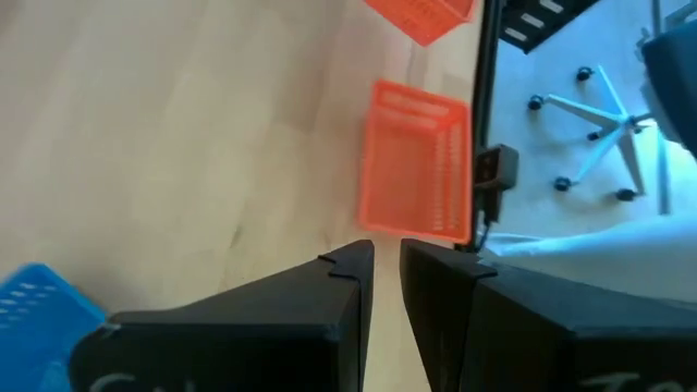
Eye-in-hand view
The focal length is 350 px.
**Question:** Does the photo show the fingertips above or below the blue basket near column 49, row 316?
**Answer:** Above

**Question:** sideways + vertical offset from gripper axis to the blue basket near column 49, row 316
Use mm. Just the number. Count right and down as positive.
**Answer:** -247, 123

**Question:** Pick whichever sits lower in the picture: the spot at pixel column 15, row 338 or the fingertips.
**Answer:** The spot at pixel column 15, row 338

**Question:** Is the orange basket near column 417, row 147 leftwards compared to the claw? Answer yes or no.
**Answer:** No

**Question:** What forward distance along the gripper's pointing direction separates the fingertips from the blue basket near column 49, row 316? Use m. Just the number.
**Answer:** 0.128

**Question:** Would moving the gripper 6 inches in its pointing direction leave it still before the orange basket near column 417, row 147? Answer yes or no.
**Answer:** Yes

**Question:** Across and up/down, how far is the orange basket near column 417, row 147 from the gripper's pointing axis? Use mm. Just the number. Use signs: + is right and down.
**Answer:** 68, 30

